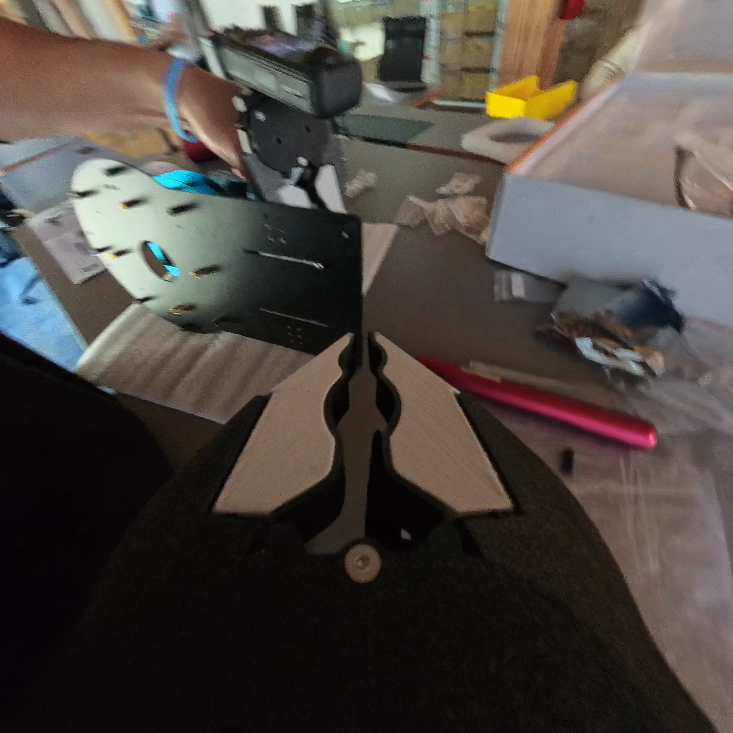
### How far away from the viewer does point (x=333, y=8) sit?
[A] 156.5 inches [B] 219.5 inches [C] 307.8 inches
A

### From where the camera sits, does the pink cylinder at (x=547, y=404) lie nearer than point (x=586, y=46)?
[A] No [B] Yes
B

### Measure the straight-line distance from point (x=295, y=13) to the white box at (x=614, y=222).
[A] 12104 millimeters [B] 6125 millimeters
B

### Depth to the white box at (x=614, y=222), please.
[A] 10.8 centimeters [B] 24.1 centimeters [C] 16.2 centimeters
B

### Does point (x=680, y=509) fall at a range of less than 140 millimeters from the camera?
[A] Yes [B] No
B

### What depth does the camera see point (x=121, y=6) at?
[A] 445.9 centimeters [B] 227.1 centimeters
A

